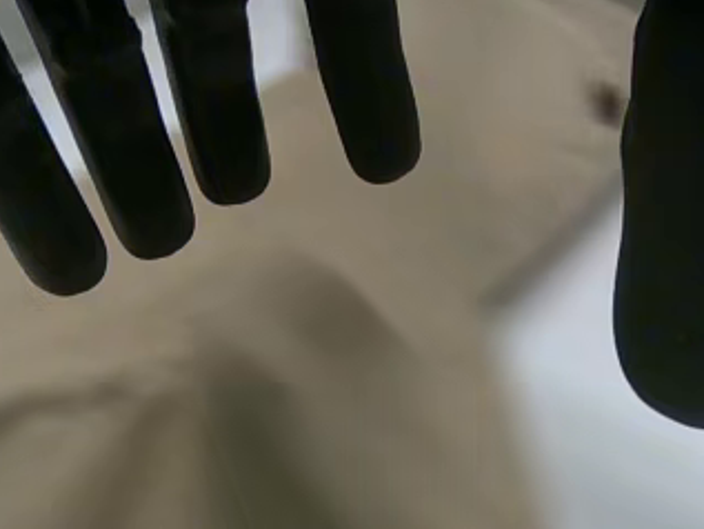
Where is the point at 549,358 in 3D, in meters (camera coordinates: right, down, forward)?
(0.067, 0.033, 0.296)

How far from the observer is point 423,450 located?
0.265 meters

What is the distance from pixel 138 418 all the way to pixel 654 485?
0.554 ft

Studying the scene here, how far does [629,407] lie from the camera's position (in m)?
0.271

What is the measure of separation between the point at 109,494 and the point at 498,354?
0.138m

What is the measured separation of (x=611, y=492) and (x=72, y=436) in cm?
18.1

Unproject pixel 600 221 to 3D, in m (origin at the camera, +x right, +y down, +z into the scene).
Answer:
(0.101, -0.017, 0.359)

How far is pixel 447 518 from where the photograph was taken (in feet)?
0.793

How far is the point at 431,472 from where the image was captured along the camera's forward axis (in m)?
0.258

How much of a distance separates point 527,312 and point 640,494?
0.304 feet

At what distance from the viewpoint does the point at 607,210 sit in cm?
36.4

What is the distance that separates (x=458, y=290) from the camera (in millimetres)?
334

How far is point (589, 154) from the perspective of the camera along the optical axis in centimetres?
38.0

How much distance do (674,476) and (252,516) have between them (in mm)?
122

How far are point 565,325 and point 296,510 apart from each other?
0.121 meters

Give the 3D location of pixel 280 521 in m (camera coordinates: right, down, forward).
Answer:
(-0.021, 0.075, 0.248)

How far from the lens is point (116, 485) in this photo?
0.272 meters

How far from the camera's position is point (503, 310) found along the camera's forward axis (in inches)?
12.71
